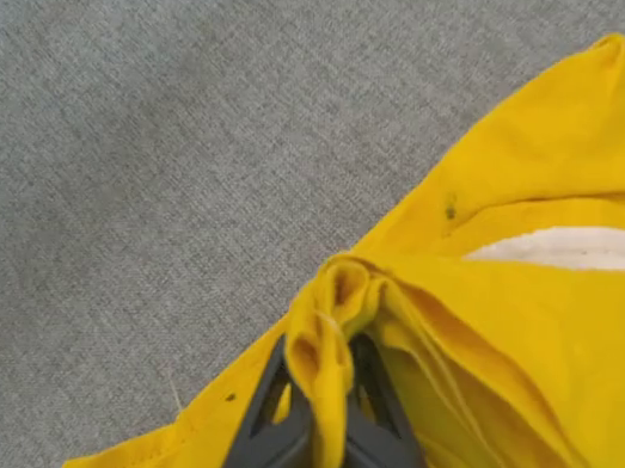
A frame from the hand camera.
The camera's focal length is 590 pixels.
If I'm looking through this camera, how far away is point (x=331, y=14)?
6.7 inches.

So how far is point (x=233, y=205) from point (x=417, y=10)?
2.8 inches.

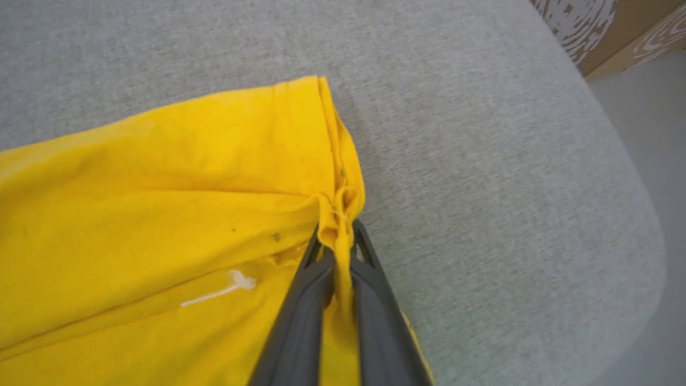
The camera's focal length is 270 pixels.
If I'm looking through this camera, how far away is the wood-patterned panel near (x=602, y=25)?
20.0 inches.

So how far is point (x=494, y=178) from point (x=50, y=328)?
8.5 inches.

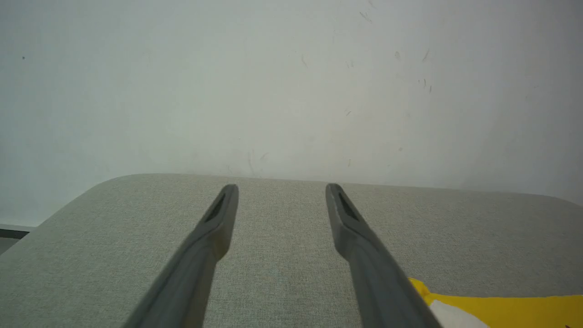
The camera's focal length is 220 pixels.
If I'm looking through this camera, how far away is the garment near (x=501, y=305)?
8.8 inches.

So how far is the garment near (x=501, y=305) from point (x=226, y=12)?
25.4 inches.

